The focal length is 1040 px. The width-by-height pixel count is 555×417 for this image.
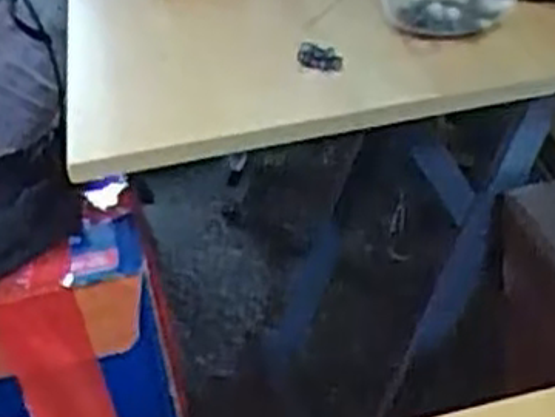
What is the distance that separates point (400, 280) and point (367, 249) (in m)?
0.06

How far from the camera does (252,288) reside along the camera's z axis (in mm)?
1425

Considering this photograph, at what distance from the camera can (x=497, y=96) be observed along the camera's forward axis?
62.1 cm

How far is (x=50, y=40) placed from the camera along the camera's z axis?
120.8 cm

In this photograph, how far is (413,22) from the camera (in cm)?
72.1

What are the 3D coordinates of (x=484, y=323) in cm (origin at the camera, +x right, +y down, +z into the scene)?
(17.7, 9.8, 87.3)

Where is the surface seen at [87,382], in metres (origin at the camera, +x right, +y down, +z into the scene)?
(-0.110, 0.100, 0.613)

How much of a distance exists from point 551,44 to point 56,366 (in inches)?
14.38

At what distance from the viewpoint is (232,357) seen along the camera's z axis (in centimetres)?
127.6

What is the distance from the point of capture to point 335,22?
0.73 meters

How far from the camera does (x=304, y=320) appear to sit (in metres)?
1.30

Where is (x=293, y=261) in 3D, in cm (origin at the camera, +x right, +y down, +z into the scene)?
(2.3, 7.3, 142.9)

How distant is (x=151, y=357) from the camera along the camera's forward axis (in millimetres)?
611

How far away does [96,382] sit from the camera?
61.5cm

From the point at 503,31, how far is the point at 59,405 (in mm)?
366
